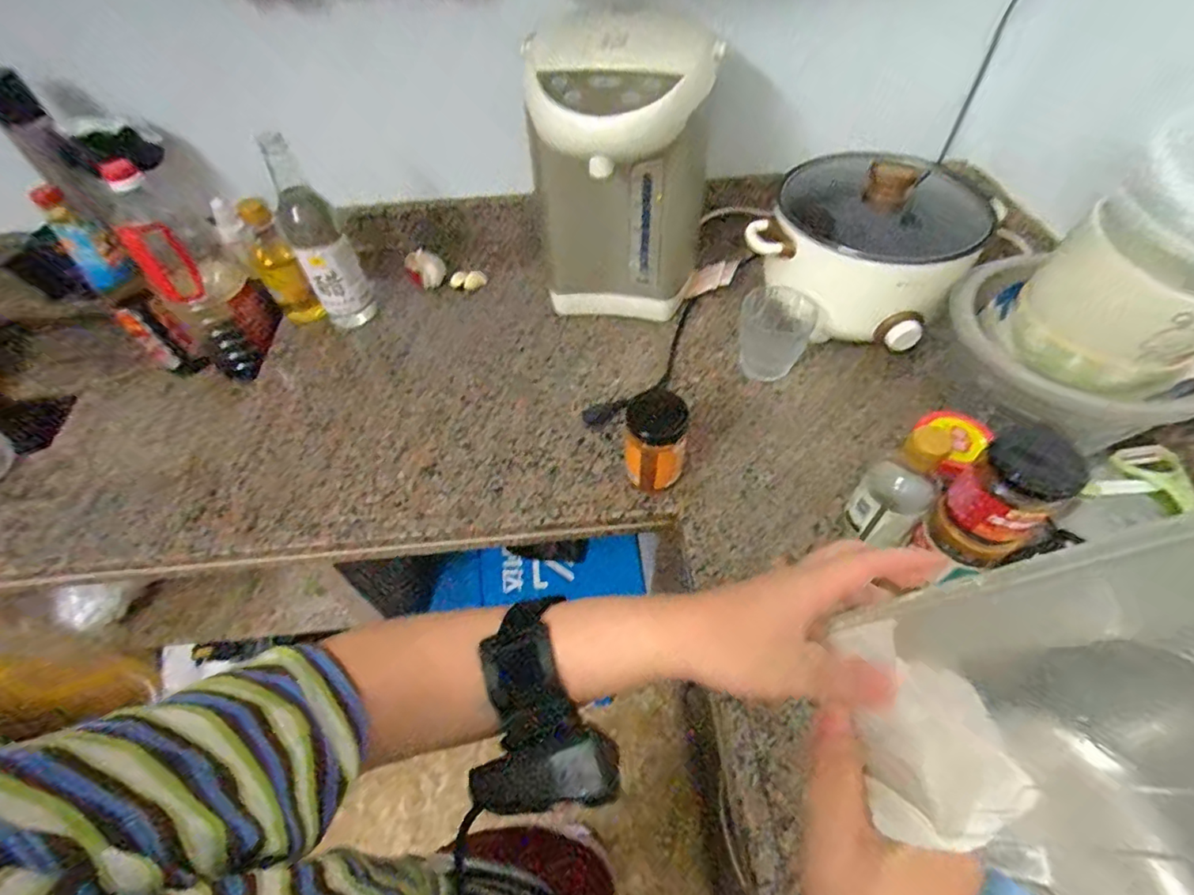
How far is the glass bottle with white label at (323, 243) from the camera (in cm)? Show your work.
Endpoints: (258, 136), (364, 324)
True size ≈ 25.8 cm
Size in the image = √((364 − 258)² + (324 − 136)²) = 216 px
Focal length ≈ 550 px
Distance from the camera = focal length × true size / size in the image = 550 × 25.8 / 216 = 65.7 cm
